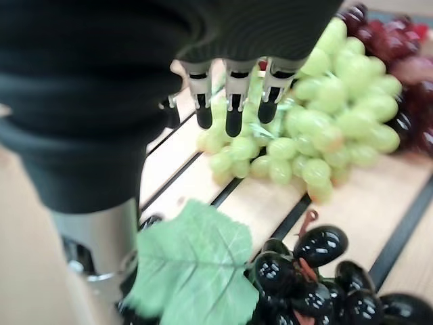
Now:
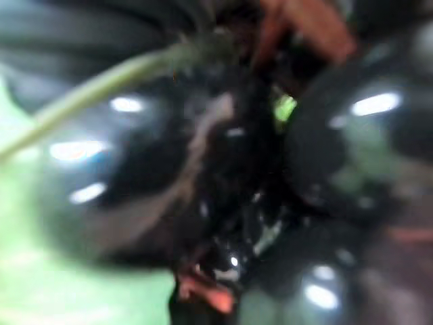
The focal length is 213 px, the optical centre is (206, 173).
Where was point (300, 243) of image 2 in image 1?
on the gripper
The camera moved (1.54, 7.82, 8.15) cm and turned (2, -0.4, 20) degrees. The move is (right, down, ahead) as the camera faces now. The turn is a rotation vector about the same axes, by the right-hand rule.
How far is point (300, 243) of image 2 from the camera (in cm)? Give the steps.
In image 1: it moves with the camera, so can't triangulate
Estimated depth ≈ 5.1 cm
